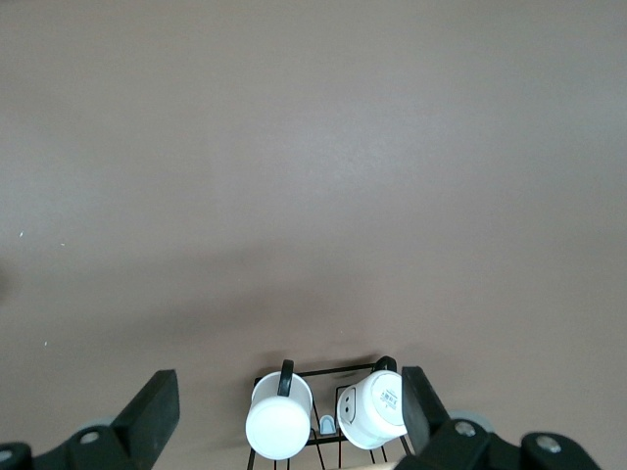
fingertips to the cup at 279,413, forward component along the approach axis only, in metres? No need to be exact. ~0.32 m
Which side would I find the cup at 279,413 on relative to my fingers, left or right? Left
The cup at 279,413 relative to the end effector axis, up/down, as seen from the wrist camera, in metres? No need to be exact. Down by 0.22 m
